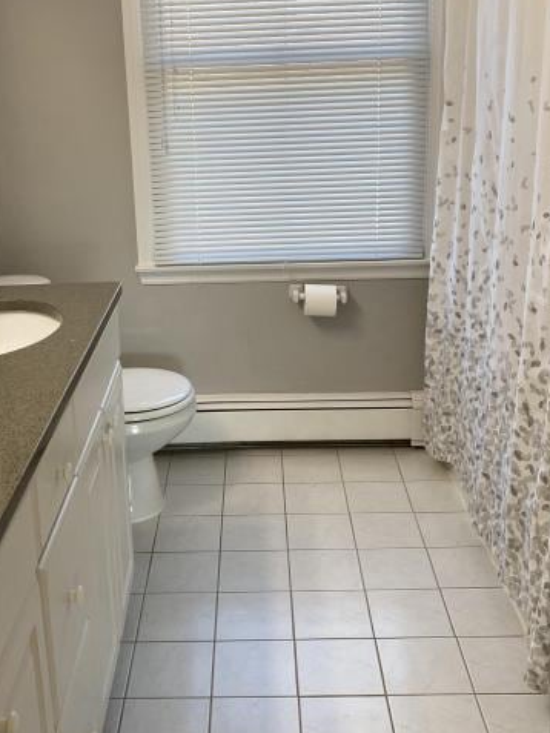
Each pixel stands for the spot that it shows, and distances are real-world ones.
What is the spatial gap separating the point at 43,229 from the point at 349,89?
1167 mm

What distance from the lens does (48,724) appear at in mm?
1530

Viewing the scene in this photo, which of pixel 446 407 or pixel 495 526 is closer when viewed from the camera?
pixel 495 526

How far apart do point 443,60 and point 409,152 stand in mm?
326

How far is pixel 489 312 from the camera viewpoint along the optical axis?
8.58 ft

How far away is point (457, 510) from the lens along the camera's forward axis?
3.10 m

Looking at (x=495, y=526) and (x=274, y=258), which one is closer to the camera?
(x=495, y=526)

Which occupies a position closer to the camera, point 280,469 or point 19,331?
point 19,331

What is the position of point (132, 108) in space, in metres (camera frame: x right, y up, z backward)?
(-0.48, 0.88, -3.06)

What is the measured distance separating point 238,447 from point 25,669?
212 centimetres

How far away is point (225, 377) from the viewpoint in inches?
134

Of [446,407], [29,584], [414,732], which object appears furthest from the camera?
[446,407]

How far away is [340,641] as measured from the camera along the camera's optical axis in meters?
2.48

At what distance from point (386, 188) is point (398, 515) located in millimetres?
1104

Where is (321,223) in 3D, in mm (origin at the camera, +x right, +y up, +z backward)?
(165, 503, -3242)

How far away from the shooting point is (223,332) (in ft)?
11.0

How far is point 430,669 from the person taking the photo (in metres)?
2.37

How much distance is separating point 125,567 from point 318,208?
145 centimetres

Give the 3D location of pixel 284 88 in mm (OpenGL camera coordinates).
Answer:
(36, 942, -3077)

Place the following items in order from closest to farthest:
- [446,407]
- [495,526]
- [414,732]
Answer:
[414,732] → [495,526] → [446,407]

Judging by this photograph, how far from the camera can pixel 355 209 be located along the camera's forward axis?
127 inches

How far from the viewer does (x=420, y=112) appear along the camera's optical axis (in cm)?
313

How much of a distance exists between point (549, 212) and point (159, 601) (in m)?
1.48
